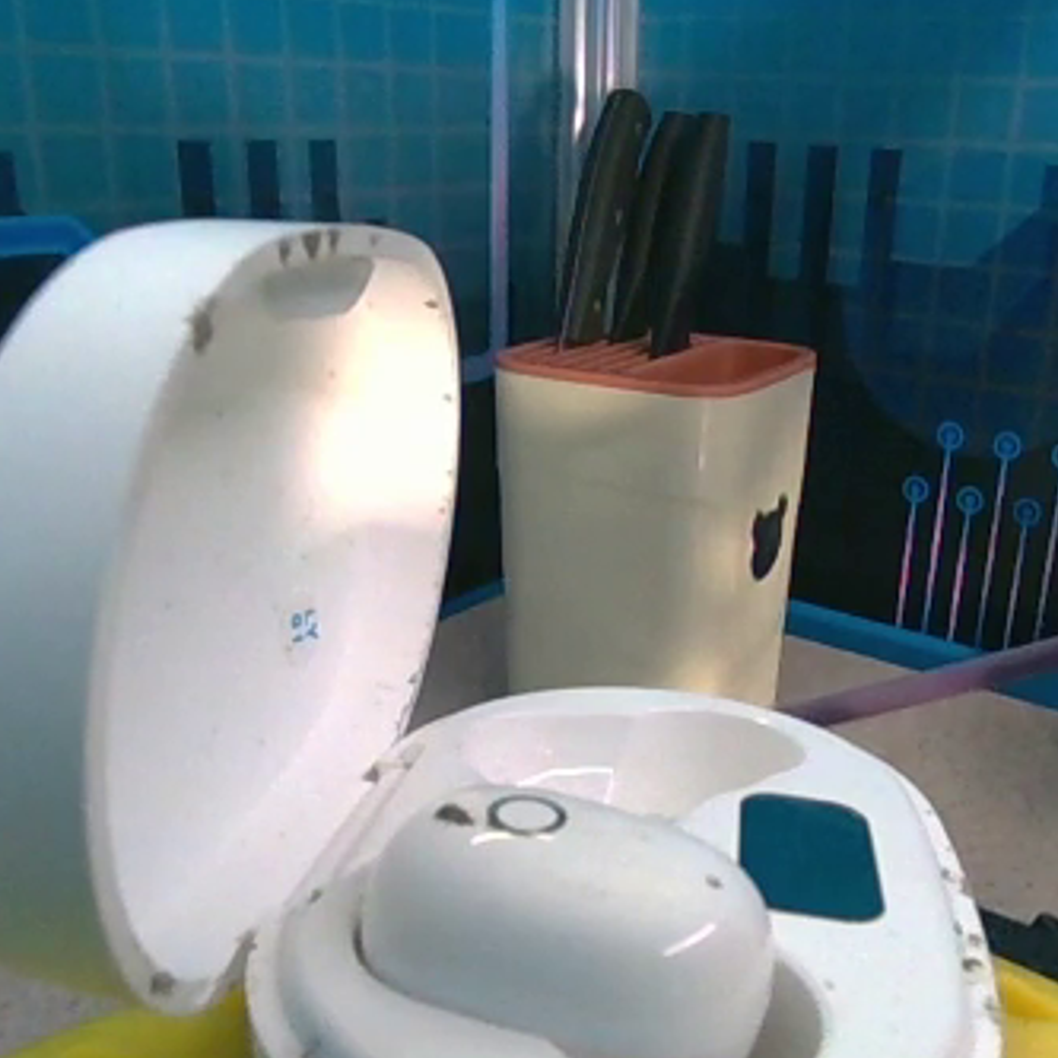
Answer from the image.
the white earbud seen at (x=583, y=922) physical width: 1 centimeter
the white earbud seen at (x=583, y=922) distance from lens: 6 centimeters
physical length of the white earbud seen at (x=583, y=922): 2 centimeters
